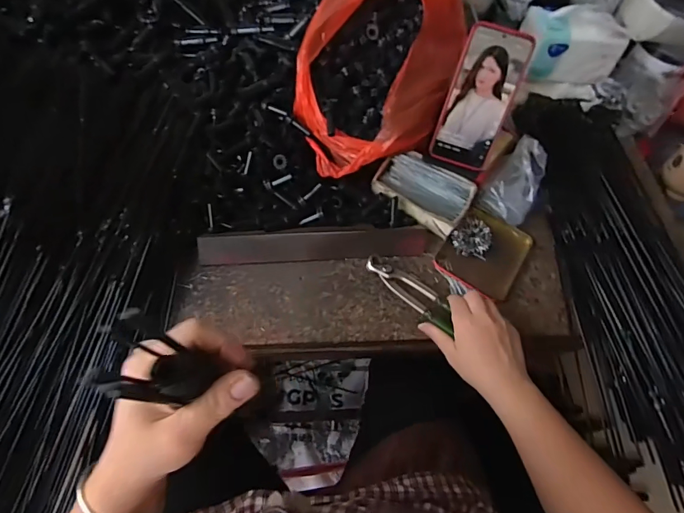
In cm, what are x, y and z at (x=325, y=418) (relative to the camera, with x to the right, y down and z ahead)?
(-4.8, 46.6, 119.9)

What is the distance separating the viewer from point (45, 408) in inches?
16.56

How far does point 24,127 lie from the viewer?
47.0 cm

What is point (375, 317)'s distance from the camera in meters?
0.513

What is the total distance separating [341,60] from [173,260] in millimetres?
340

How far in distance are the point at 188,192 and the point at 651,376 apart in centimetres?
58.8

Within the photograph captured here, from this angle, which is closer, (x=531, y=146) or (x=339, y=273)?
(x=339, y=273)

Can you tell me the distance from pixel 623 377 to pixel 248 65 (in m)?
0.623

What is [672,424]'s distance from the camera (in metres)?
0.453

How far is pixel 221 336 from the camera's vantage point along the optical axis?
0.813 ft

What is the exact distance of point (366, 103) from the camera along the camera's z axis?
0.556 meters

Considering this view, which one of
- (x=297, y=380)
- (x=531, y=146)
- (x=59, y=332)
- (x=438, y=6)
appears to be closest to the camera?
(x=59, y=332)

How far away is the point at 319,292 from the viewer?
520 mm

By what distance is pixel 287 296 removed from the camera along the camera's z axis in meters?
0.511

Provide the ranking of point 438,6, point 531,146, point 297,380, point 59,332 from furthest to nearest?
point 297,380 > point 531,146 > point 438,6 > point 59,332

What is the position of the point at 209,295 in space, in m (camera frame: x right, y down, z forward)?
(-0.161, 0.047, 0.505)

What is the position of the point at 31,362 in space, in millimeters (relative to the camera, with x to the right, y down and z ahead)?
(-321, 109, 429)

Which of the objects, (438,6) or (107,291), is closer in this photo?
(107,291)

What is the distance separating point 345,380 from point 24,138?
3.294 feet

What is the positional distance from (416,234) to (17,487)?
1.657 feet

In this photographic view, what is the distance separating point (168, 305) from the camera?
483mm

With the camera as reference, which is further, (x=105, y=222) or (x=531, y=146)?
(x=531, y=146)

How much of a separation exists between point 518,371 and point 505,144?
33.5cm
